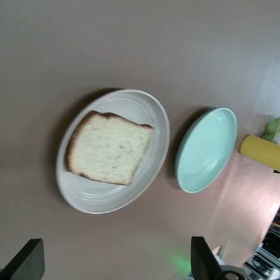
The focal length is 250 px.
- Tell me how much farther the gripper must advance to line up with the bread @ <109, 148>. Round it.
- The forward distance from the fingertips along the tool axis to the bread @ <109, 148> is 21cm.
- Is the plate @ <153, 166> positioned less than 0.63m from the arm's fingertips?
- Yes
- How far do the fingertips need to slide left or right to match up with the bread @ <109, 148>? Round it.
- Compared with the fingertips, the bread @ <109, 148> sits off to the side by 3cm left.
